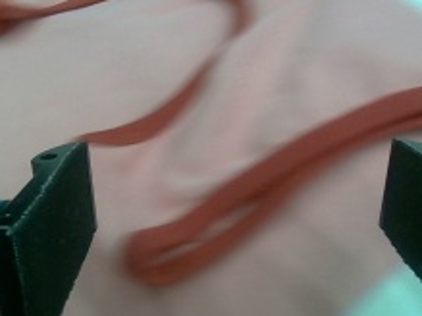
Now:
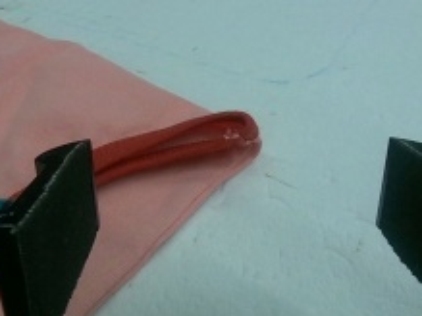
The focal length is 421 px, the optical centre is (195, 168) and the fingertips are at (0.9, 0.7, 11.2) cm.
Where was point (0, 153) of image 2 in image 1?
[286, 82]
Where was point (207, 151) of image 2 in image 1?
out of view
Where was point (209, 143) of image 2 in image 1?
out of view
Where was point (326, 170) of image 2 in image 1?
out of view
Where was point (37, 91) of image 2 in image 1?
[324, 15]
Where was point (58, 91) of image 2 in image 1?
[348, 18]
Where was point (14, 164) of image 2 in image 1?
[308, 97]
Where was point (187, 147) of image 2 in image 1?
out of view
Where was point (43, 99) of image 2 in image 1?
[329, 26]
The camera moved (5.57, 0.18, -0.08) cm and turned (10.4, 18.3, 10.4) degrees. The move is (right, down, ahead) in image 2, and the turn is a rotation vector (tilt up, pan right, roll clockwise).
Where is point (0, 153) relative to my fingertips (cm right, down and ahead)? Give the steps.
Same point in image 1: (286, 82)
Lens distortion: small
Without the rotation = (286, 82) rotated by (-10.4, -18.3, -10.4) degrees = (140, 158)
Parallax in x = 140 - 0 = 140 px
Pixels from centre = 140 - 195 = -55 px
Depth = (focal length * move right - pixels from centre * move ahead) / parallax = (421 * 5.57 - (-55) * (-0.08)) / 140 = (2344.97 - 4.4) / 140 = 2340.57 / 140 = 16.7 cm
Right of the camera = (x - centre x) * depth / focal length = (0 - 195) * 16.7 / 421 = -7.7 cm
Down from the camera = (y - centre y) * depth / focal length = (153 - 168) * 16.7 / 421 = -0.6 cm
Offset = (right, down, depth) - fingertips = (-7.7, -0.6, 16.7) - (0.9, 0.7, 11.2) = (-8.6, -1.3, 5.5) cm
Between the fingers? no
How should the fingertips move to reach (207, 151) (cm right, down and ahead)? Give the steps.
Same point in image 1: out of view, so can't triangulate
Depth ≈ 16.7 cm
Right of the camera = (x - centre x) * depth / focal length = (207 - 195) * 16.7 / 421 = 0.5 cm
Down from the camera = (y - centre y) * depth / focal length = (151 - 168) * 16.7 / 421 = -0.7 cm
Offset = (right, down, depth) - fingertips = (0.5, -0.7, 16.7) - (0.9, 0.7, 11.2) = (-0.4, -1.4, 5.5) cm
Between the fingers? no
